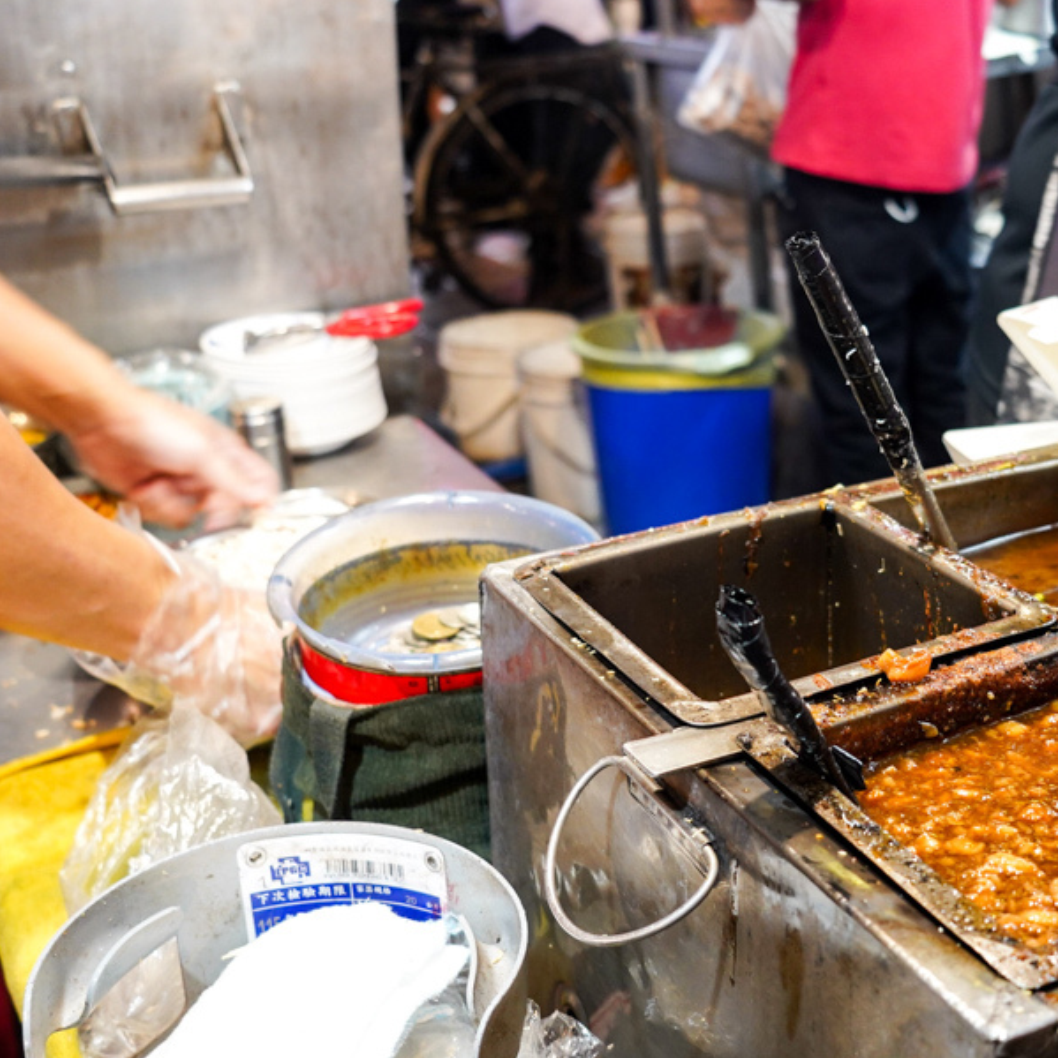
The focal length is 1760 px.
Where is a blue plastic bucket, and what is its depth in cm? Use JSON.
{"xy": [679, 421], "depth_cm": 236.5}
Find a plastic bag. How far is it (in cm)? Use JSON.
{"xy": [163, 802], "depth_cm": 114.2}
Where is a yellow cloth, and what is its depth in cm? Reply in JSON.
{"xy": [32, 866], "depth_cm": 118.9}
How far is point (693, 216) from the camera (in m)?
3.087
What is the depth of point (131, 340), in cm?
177.1
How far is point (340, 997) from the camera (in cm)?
87.2
